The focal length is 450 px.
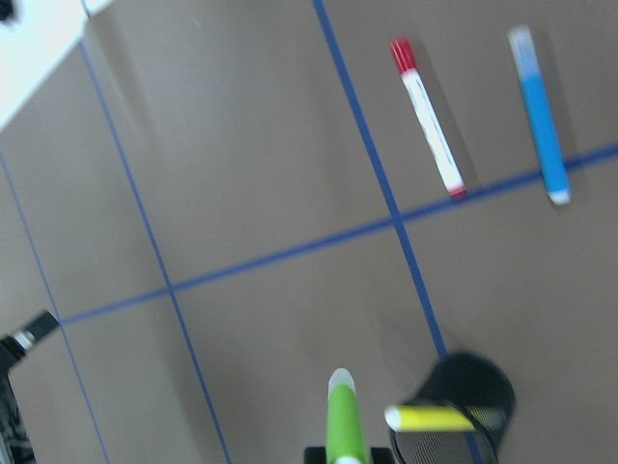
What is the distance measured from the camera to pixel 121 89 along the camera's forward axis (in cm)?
66.7

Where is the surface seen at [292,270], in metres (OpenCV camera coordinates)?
(-0.021, 0.049, 0.544)

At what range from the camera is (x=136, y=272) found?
0.73 meters

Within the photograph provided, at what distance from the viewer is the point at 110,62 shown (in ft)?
2.19

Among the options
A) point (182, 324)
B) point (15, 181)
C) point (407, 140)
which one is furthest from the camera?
point (15, 181)

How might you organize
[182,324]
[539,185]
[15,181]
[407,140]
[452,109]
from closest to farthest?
[539,185] → [452,109] → [407,140] → [182,324] → [15,181]

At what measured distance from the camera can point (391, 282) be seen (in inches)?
18.52

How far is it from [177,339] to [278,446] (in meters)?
0.23

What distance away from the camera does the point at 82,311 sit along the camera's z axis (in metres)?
0.86

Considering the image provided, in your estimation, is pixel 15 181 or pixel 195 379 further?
pixel 15 181

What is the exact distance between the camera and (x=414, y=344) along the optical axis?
1.535 ft

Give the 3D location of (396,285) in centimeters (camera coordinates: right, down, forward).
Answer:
(9.1, 5.8, 46.8)

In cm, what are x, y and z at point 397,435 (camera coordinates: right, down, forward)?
(7.7, 18.0, 39.1)

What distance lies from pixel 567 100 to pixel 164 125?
0.49 metres

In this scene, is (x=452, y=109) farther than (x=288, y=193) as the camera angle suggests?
No

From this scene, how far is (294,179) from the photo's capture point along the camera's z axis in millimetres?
517

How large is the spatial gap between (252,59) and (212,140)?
0.388 feet

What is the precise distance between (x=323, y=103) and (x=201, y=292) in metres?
0.33

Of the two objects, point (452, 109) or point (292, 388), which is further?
point (292, 388)

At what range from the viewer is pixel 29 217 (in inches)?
36.00

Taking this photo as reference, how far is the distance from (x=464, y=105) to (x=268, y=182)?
24.2cm

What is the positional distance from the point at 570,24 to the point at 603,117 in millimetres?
76

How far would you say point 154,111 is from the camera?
2.085ft
